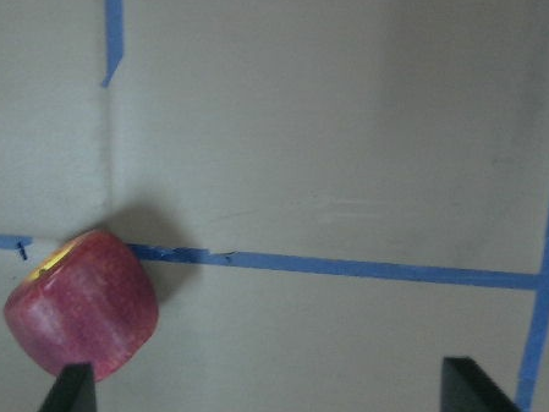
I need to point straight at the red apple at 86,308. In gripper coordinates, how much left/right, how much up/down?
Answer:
left: 80 mm, then down: 25 mm
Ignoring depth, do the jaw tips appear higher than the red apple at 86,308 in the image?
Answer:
no
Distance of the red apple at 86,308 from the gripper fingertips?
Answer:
approx. 146 mm
